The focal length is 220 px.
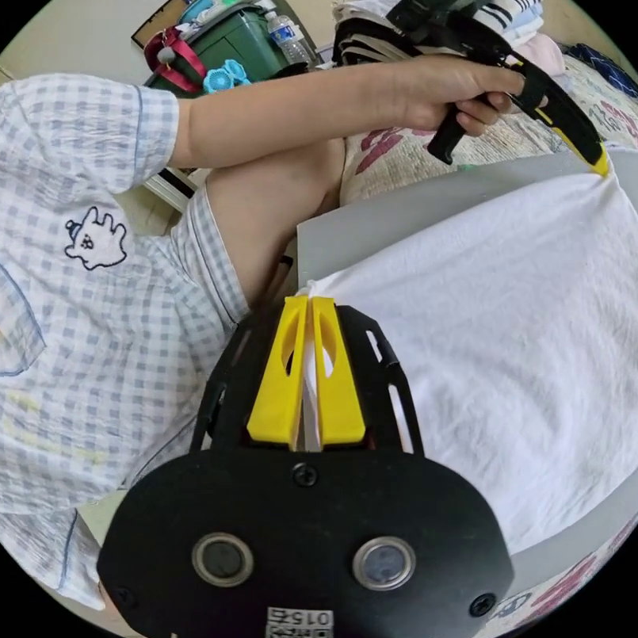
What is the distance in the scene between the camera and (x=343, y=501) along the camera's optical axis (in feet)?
0.136

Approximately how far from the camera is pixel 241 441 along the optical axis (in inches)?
2.28

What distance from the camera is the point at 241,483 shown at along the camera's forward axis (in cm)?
4.4

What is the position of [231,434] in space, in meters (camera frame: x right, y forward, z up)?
(-0.026, 0.059, -0.035)

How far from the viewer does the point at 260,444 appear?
60 millimetres

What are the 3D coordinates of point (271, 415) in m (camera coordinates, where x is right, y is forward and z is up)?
(-0.015, 0.065, -0.030)

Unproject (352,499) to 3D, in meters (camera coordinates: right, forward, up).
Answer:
(0.008, 0.042, -0.042)

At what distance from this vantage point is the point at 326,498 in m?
0.042

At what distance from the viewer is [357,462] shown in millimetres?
49

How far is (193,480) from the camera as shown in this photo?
0.042 meters

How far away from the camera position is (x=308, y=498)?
0.138ft

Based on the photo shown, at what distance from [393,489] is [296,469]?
0.95 inches

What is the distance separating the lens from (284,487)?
0.144 feet
